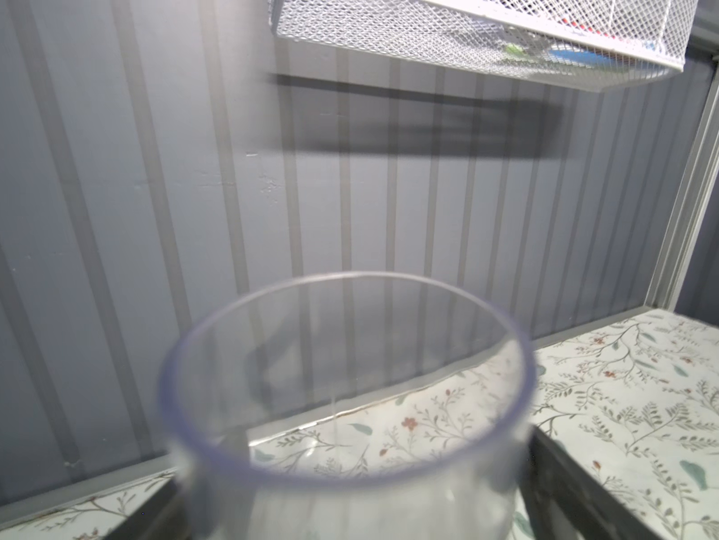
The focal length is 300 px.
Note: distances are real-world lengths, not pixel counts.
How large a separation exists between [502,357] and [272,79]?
289 mm

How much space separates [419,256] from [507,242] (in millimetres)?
152

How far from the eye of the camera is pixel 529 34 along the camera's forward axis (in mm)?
214

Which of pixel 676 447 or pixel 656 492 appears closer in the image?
pixel 656 492

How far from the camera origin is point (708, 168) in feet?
1.732

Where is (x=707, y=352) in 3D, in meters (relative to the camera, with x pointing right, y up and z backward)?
(0.546, -0.120, -0.437)

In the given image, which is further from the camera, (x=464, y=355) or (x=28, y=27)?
(x=28, y=27)

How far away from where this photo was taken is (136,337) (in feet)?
0.993

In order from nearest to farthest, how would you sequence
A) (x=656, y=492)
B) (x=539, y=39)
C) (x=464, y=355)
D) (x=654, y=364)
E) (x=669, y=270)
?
(x=464, y=355), (x=539, y=39), (x=656, y=492), (x=654, y=364), (x=669, y=270)

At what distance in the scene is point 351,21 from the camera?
200 mm

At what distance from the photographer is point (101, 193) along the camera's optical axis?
263 millimetres

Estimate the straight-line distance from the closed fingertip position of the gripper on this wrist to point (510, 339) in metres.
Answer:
0.054

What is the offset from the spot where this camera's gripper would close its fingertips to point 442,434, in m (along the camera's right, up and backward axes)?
(0.027, -0.008, -0.021)

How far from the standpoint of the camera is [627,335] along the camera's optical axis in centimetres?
49.1

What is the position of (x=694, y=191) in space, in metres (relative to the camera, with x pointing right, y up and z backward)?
(0.655, 0.143, -0.547)

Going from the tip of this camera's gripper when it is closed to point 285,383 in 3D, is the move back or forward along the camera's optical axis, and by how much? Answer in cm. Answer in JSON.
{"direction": "forward", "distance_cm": 2.8}

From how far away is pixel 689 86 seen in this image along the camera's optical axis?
0.483m

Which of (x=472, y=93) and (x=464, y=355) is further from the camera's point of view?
(x=472, y=93)

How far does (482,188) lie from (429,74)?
0.148 meters

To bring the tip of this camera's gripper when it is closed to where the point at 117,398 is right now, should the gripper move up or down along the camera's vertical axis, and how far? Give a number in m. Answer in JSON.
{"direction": "down", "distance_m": 0.067}

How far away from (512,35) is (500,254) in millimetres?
281

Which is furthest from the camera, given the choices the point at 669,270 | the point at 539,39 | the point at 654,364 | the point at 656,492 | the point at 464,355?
the point at 669,270

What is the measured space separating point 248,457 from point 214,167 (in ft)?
0.827

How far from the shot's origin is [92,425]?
1.022 ft

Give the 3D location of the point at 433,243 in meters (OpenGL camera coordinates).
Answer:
(0.099, 0.032, -0.391)

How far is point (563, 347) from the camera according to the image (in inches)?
18.17

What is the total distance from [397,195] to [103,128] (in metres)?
0.267
